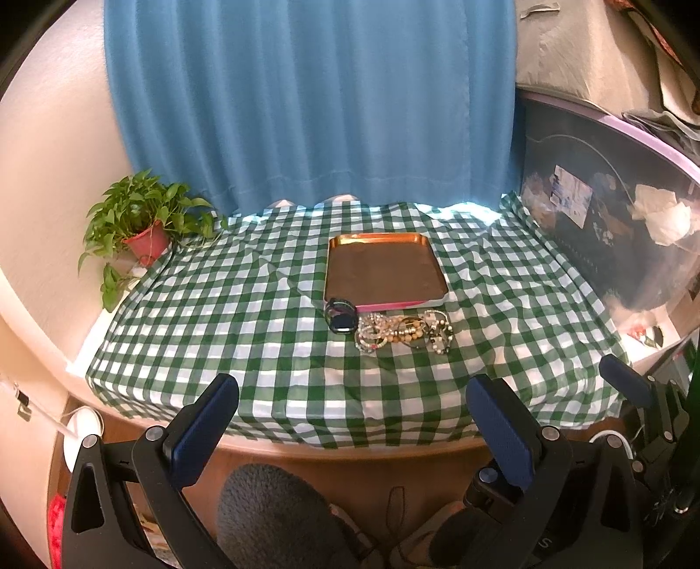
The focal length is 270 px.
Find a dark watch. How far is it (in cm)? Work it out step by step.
Pixel: (340, 315)
Edge pixels: (324, 316), (358, 316)
Apparent span = 358 - 324 = 34 px
True span ≈ 5.9 cm
Distance from the camera = focal length × true span / apparent span = 270 × 5.9 / 34 = 46.9 cm
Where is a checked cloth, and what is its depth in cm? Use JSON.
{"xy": [219, 315], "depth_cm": 53.8}
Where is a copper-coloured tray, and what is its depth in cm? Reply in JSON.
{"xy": [385, 274], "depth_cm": 59.9}
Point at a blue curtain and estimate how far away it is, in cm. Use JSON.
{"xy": [306, 101], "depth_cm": 59.3}
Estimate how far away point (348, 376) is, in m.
0.423
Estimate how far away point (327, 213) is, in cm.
81.9
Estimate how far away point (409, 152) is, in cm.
66.9
